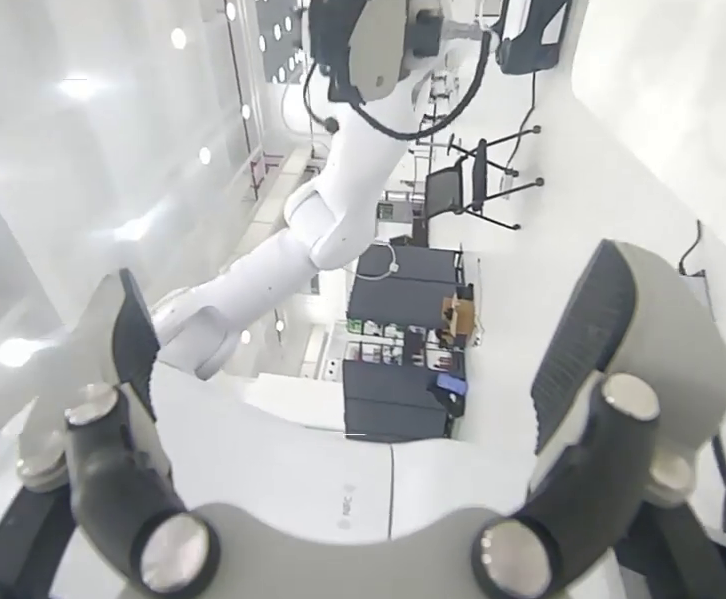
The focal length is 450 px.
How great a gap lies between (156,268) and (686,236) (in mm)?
6015

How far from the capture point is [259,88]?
23.263 feet

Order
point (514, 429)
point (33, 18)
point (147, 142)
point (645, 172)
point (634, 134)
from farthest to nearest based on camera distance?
point (147, 142), point (33, 18), point (514, 429), point (645, 172), point (634, 134)

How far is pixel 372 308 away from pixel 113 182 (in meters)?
3.558

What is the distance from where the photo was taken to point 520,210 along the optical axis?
137.40 inches

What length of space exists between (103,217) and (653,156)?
233.53 inches

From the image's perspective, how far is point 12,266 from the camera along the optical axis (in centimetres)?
438.8

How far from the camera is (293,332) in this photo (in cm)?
661.5

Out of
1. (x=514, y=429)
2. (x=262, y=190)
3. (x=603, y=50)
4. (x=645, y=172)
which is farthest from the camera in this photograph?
(x=262, y=190)

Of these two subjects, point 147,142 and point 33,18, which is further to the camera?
point 147,142

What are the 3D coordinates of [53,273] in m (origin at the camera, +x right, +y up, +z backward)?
(-3.401, 0.314, -4.751)

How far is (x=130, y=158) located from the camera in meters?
5.350

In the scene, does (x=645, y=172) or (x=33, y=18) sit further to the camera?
(x=33, y=18)

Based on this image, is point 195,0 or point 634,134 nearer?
point 634,134

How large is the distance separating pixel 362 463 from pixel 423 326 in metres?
5.326

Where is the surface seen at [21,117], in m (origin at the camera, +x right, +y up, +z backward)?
(-3.453, 1.848, -4.154)

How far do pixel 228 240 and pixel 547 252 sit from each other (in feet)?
18.843

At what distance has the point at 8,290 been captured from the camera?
4.399 metres

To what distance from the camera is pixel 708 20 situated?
0.324 meters

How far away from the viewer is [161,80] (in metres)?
5.569

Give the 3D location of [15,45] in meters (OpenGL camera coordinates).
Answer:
(-3.445, 2.519, -3.978)

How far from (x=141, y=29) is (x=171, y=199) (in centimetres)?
221.5

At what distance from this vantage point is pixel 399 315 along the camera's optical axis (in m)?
5.712
